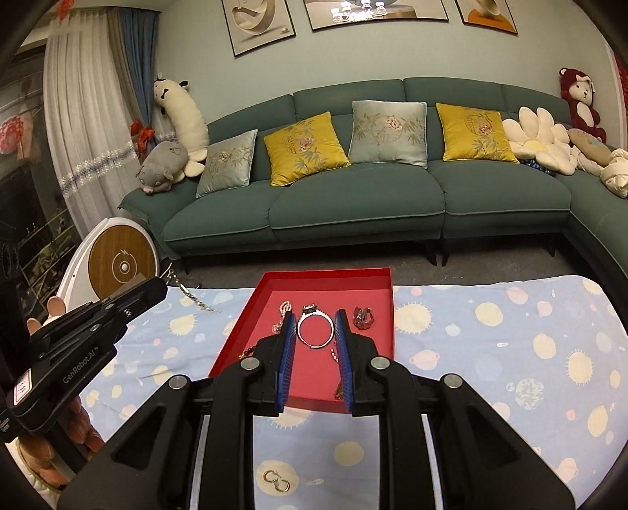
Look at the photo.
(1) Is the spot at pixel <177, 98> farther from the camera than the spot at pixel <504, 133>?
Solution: Yes.
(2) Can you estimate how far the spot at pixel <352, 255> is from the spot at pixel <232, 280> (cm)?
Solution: As the crow flies, the spot at pixel <232, 280> to the spot at pixel <352, 255> is 66 cm.
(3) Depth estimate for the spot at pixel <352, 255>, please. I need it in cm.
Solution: The spot at pixel <352, 255> sits 123 cm from the camera.
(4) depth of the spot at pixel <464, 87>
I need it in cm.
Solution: In this image, the depth of the spot at pixel <464, 87> is roughly 100 cm.
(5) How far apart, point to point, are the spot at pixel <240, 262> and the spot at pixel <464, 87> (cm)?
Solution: The spot at pixel <464, 87> lies at a distance from the spot at pixel <240, 262> of about 179 cm.
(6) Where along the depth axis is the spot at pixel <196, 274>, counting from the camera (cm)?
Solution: From the viewpoint of this photo, the spot at pixel <196, 274> is 141 cm away.
